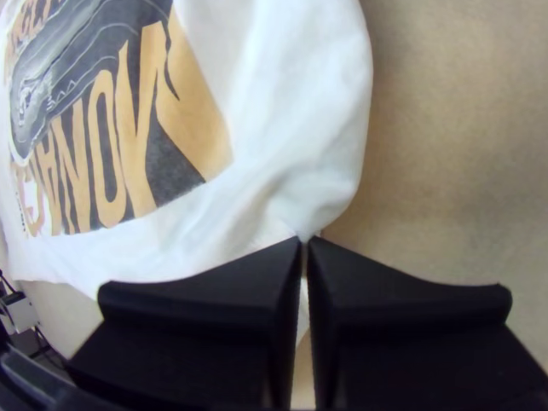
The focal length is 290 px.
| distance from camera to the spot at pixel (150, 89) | 5.8 in |
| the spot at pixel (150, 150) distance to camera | 6.0 in |
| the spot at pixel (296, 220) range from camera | 4.8 in |
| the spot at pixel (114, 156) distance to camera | 6.9 in |
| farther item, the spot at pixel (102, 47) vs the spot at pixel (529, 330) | The spot at pixel (102, 47) |
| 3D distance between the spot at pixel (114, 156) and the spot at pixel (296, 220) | 5.3 in |
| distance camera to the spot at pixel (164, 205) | 6.2 in |
